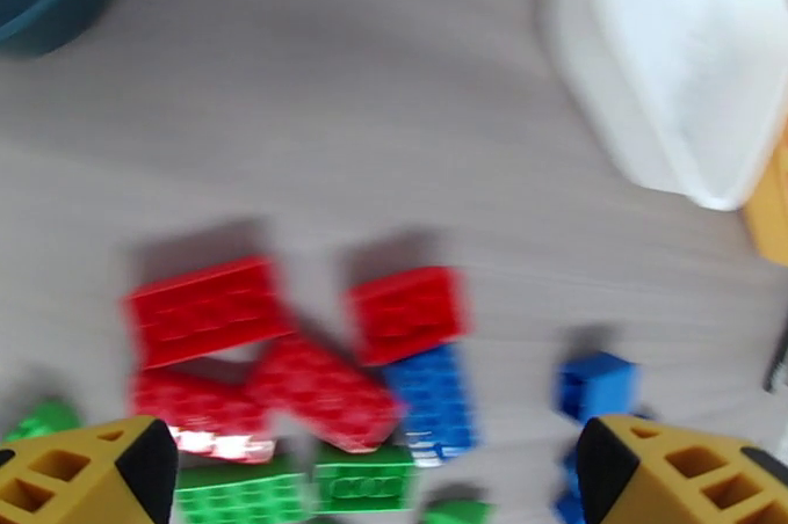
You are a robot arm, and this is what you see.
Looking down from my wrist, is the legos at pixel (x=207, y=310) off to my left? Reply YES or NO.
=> YES.
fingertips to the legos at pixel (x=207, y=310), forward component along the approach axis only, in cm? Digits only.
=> 9.2
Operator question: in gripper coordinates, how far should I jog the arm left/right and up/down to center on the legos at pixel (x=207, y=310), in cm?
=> left by 6.4 and down by 3.2
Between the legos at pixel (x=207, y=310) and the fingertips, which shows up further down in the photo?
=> The fingertips.
